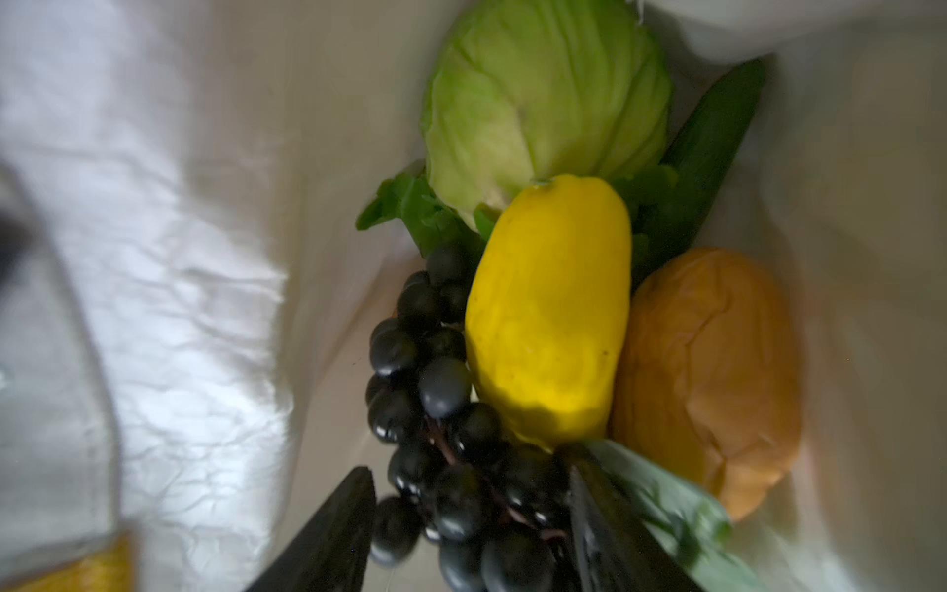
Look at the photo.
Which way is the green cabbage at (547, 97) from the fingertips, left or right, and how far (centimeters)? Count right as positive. 2.3
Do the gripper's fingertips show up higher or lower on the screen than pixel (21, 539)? higher
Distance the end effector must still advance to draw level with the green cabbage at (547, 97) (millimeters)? 47
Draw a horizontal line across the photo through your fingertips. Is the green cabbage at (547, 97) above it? yes
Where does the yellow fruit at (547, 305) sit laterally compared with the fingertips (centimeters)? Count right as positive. 2.2
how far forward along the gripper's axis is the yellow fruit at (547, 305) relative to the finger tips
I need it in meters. 0.020
